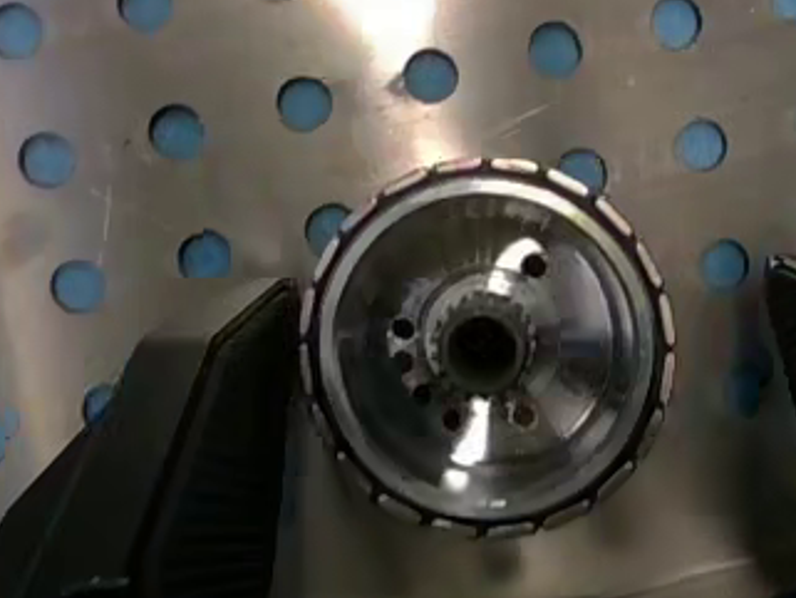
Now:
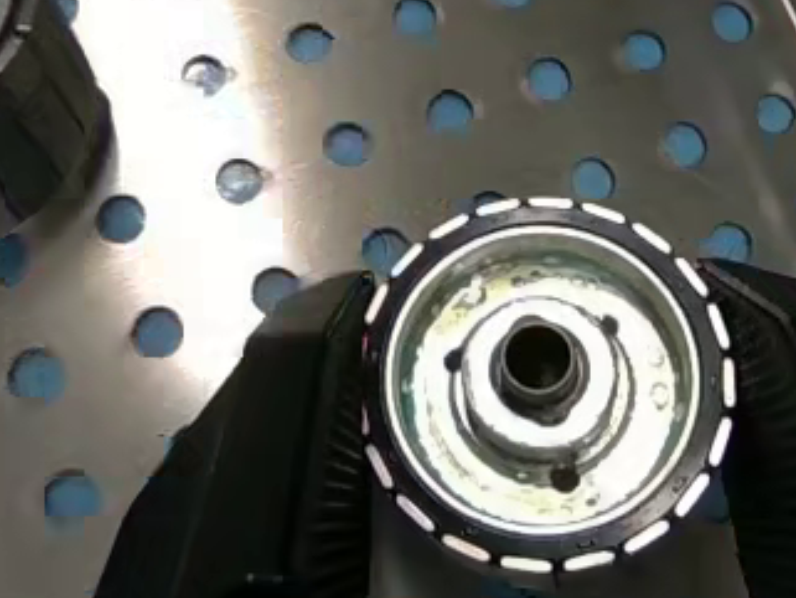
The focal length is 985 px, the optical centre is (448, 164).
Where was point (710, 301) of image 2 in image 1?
on the gripper
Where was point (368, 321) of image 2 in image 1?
on the gripper
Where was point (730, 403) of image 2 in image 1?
on the gripper
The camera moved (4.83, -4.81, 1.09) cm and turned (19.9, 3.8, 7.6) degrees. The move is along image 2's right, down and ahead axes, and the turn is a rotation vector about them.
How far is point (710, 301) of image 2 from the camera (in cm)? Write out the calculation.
In image 1: it moves with the camera, so can't triangulate
Depth by eye ~ 9.7 cm
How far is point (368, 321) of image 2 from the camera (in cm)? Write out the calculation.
In image 1: it moves with the camera, so can't triangulate
Depth by eye ~ 10.2 cm
